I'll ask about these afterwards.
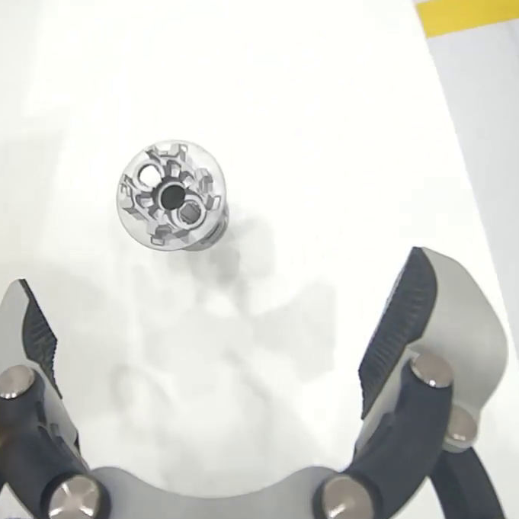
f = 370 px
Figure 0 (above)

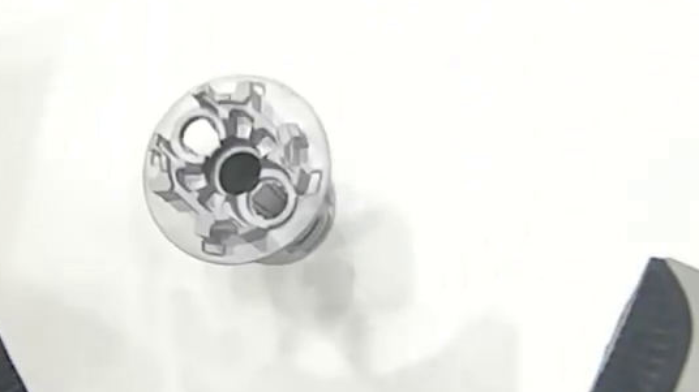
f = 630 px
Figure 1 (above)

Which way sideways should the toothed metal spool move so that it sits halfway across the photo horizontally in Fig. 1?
right
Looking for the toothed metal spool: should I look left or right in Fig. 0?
left
